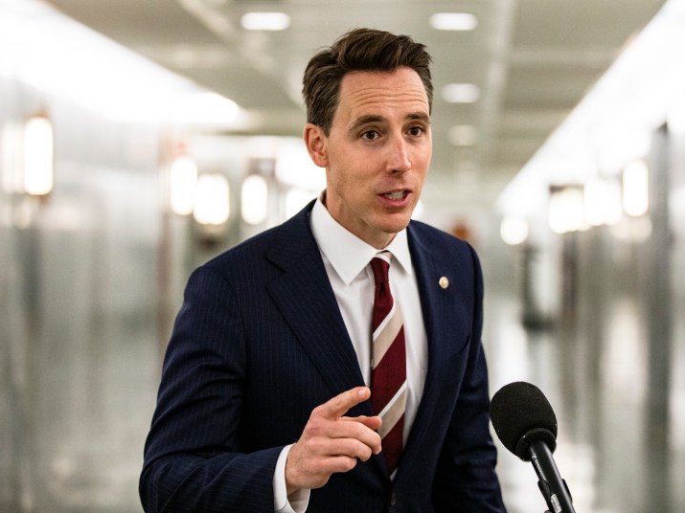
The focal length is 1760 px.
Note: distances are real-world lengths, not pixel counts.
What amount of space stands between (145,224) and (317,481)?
18.9 meters

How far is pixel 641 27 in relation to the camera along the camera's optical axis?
15.2 m

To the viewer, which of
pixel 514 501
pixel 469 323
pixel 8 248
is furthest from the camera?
pixel 8 248

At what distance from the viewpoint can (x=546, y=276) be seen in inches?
1570

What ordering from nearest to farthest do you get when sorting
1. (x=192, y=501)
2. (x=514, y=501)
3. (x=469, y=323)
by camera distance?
1. (x=192, y=501)
2. (x=469, y=323)
3. (x=514, y=501)

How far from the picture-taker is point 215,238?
2557cm

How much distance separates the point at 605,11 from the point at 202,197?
11.9 meters

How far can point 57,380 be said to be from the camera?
16.2 metres

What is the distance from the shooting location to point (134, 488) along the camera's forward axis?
455 inches

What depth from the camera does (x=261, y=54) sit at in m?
17.8

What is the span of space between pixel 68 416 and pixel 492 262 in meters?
47.9

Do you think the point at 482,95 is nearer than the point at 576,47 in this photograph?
No

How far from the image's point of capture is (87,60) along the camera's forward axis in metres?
17.9

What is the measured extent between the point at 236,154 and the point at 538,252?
1599 cm

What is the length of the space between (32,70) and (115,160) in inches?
152

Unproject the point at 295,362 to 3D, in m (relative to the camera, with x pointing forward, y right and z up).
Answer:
(3.42, -0.09, -0.21)

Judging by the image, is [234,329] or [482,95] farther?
[482,95]

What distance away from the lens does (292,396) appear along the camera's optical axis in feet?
11.2

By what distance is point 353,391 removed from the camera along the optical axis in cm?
278

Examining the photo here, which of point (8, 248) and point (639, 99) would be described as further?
point (639, 99)

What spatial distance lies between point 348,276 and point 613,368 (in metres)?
20.3

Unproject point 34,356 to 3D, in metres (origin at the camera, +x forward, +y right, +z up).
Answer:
(15.42, -2.71, -0.88)

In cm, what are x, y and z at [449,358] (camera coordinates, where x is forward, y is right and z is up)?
(369, 23, -21)
